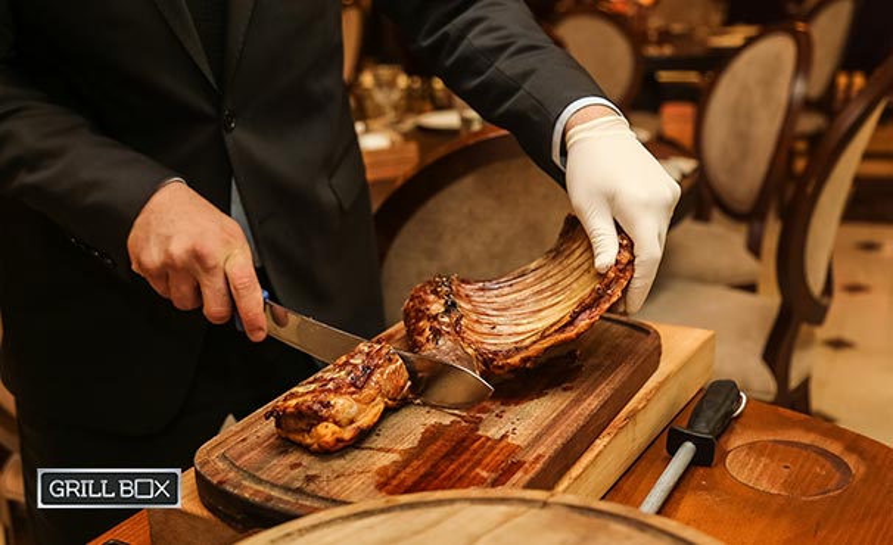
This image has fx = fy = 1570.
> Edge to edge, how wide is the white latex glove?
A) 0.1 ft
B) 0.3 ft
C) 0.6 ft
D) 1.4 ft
B) 0.3 ft
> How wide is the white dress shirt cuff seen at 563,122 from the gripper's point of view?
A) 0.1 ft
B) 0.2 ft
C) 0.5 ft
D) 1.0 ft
B) 0.2 ft
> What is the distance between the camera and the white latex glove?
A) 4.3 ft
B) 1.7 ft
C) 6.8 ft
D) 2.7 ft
A) 4.3 ft
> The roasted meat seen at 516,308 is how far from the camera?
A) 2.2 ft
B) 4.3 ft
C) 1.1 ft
B) 4.3 ft
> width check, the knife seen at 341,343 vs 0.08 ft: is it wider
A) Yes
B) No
A) Yes
